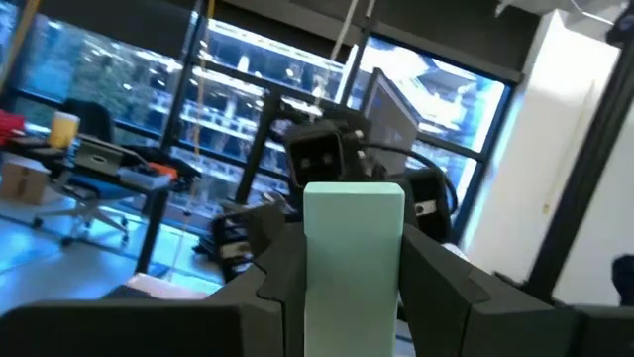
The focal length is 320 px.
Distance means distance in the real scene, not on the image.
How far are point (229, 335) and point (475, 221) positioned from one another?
347.7 centimetres

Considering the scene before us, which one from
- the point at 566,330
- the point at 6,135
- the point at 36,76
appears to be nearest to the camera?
the point at 566,330

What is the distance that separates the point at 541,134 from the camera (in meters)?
2.678

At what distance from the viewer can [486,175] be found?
10.759 ft

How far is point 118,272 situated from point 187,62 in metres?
2.057

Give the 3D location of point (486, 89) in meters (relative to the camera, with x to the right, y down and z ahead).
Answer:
(1.741, -0.956, 3.319)

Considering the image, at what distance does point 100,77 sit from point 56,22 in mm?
653

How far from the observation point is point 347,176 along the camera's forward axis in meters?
0.277

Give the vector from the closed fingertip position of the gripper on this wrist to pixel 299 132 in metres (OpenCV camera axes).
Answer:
(-0.027, -0.060, 0.156)

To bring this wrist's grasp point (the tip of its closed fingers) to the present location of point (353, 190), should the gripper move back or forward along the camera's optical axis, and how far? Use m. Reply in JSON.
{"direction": "back", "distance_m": 0.018}

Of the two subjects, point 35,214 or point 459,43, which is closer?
point 35,214

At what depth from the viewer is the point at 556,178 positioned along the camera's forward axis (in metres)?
2.714

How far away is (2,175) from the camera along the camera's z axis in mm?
2791

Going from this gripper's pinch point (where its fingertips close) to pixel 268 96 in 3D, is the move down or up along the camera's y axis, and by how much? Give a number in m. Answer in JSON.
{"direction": "up", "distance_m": 0.300}

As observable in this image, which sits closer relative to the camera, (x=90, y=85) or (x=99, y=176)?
(x=99, y=176)

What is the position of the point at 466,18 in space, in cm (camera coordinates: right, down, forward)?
(144.3, -161.0, 313.5)

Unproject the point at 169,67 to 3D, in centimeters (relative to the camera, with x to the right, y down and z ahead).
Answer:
(-151.7, -114.6, 321.3)

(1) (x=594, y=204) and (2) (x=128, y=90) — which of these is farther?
(2) (x=128, y=90)

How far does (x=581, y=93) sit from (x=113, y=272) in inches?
155.54

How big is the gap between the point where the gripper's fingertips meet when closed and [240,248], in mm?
165

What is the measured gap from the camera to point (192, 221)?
3.127 meters

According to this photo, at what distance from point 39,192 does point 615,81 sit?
147.06 inches

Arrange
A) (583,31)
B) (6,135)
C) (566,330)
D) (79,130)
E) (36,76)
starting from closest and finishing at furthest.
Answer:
(566,330)
(6,135)
(79,130)
(583,31)
(36,76)

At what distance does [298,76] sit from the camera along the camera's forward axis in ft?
10.687

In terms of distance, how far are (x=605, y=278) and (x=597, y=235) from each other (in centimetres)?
37.3

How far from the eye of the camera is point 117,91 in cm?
322.7

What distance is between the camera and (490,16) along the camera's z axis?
10.276 feet
